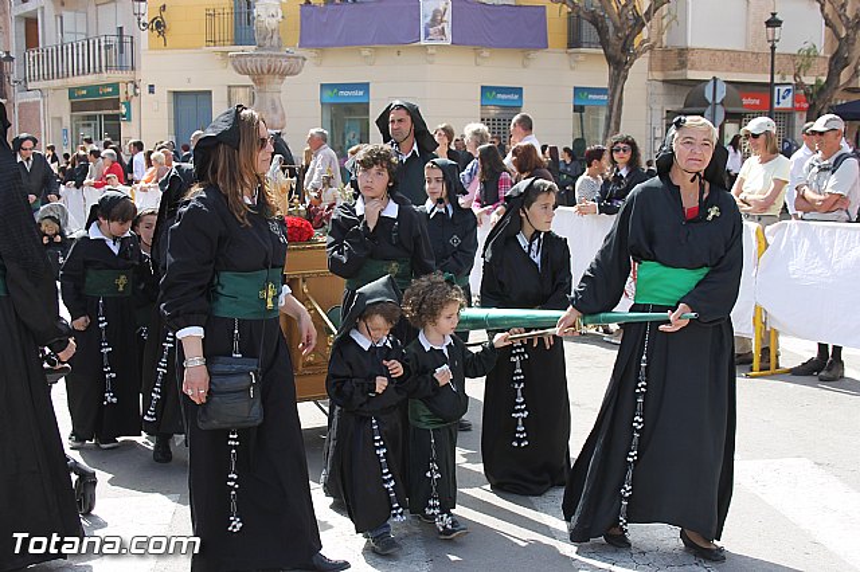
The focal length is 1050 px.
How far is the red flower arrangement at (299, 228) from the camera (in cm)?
685.5
